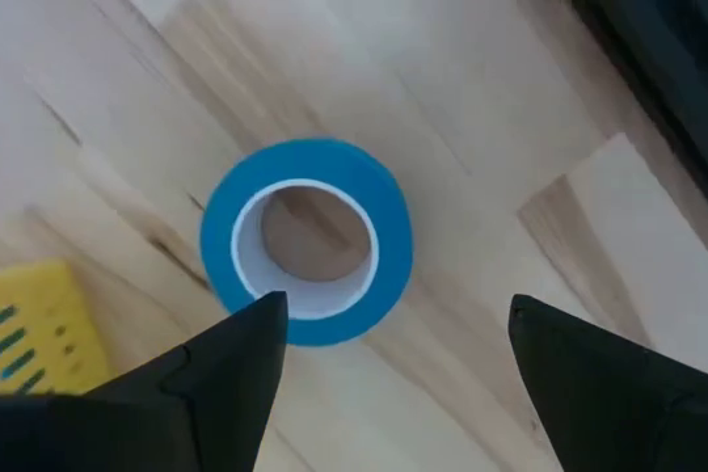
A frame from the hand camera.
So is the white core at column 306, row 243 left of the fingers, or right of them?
In the photo, the white core at column 306, row 243 is found to the left of the gripper.
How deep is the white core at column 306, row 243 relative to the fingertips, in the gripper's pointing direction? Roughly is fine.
Counting only the direction the gripper points, the white core at column 306, row 243 is ahead of the jaw tips by 0.04m.
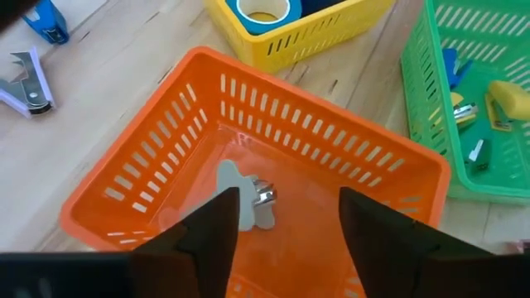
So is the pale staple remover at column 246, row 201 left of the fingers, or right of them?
In the photo, the pale staple remover at column 246, row 201 is found to the left of the gripper.
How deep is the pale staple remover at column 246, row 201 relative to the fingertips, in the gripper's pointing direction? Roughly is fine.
Counting only the direction the gripper points, the pale staple remover at column 246, row 201 is ahead of the jaw tips by 0.02m.
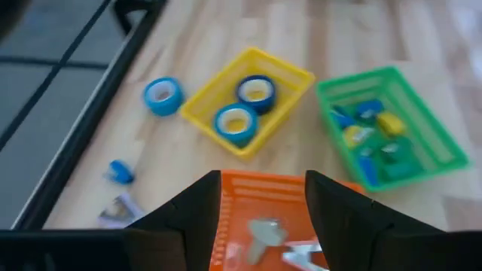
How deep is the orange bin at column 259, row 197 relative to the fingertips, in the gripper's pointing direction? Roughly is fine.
Counting only the direction the gripper points, the orange bin at column 259, row 197 is ahead of the jaw tips by 0.16m.
